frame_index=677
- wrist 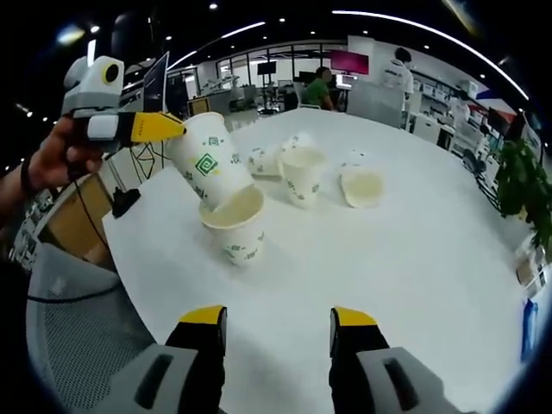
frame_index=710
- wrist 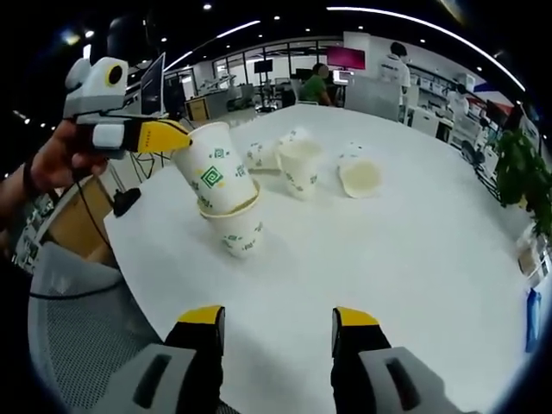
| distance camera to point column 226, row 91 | 360 cm. |
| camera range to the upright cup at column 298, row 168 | 26 cm. |
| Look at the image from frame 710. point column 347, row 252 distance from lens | 23 cm. |
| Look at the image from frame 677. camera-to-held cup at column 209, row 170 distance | 16 cm. |
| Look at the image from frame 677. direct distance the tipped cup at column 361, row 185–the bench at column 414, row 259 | 15 cm. |
